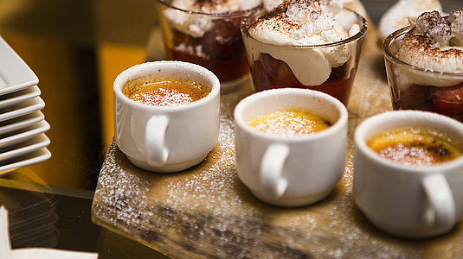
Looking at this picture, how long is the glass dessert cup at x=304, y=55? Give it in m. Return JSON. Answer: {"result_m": 0.067}
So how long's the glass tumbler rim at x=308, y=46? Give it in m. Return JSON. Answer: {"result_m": 0.077}
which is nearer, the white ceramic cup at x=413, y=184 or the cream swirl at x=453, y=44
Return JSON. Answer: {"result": "white ceramic cup"}
